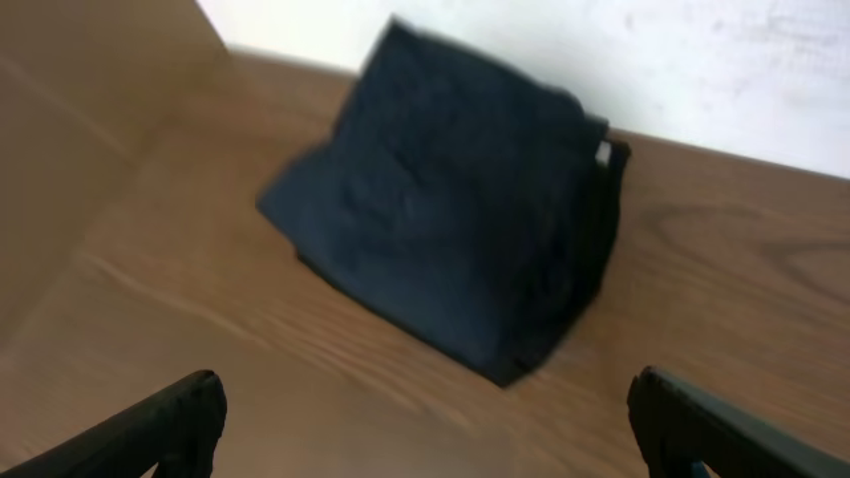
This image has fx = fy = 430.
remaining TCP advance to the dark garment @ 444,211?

About 29.0 cm

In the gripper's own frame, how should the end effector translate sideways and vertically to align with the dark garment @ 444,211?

Right by 1.5 cm; down by 7.7 cm

